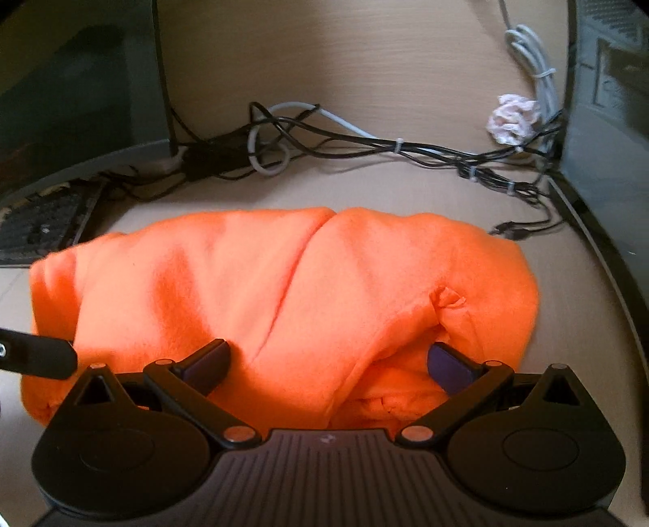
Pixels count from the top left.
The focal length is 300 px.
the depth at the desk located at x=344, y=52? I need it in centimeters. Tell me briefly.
About 29.6 centimeters.
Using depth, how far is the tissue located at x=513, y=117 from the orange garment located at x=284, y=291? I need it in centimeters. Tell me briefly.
Just about 35.3 centimeters.
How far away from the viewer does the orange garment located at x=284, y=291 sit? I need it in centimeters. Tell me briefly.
The camera is 11.6 centimeters from the orange garment located at x=284, y=291.
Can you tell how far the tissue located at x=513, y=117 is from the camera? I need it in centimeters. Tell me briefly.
That's 28.0 centimeters.
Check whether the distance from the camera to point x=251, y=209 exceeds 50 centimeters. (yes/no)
No.
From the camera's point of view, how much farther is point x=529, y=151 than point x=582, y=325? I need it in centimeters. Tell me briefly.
12.7 centimeters.
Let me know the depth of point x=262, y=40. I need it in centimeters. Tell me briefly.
29.3 centimeters, roughly.
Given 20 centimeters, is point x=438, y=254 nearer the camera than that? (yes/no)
Yes.
